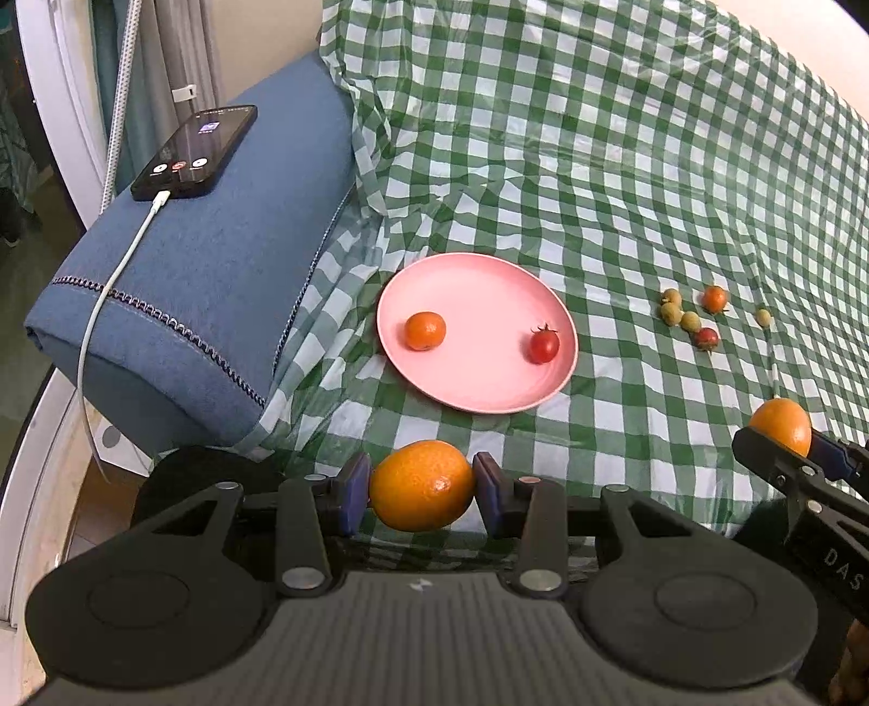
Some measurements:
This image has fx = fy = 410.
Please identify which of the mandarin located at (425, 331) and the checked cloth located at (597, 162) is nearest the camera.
The mandarin
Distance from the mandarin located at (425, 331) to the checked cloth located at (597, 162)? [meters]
0.504 m
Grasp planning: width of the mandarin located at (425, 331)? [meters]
0.039 m
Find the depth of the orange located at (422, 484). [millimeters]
121 mm
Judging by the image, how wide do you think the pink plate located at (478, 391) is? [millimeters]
197 mm
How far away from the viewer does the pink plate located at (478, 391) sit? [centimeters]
36.1 cm
